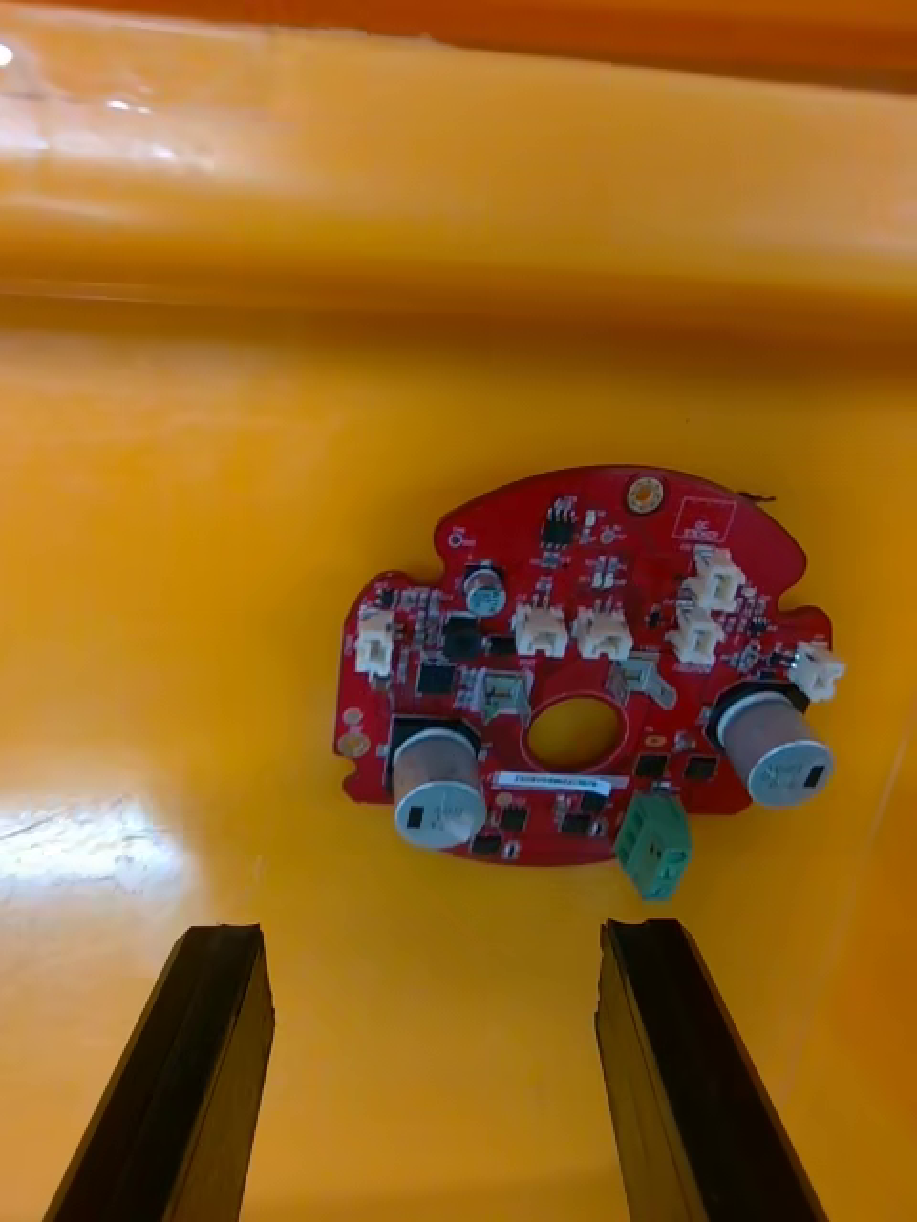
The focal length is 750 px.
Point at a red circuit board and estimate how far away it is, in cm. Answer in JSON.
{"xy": [602, 545], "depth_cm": 12.6}
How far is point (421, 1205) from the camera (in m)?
0.20
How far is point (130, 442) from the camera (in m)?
0.12
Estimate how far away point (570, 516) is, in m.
0.12
